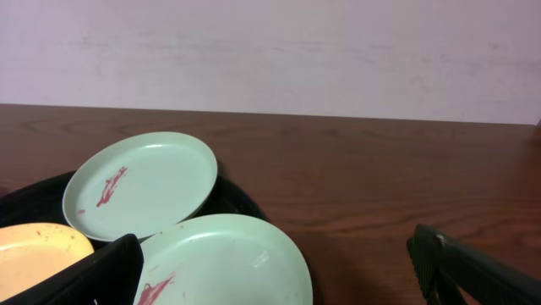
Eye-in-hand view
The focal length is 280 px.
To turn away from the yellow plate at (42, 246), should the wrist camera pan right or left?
right

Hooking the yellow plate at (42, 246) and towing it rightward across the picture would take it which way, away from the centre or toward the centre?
toward the centre

